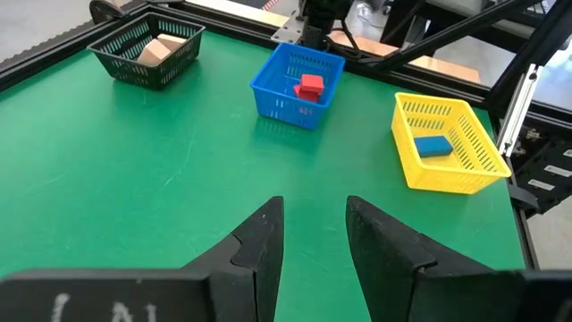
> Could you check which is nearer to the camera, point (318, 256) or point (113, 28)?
point (318, 256)
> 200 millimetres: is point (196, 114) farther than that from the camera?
yes
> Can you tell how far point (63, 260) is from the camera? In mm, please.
269 millimetres
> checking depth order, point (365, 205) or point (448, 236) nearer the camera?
point (365, 205)
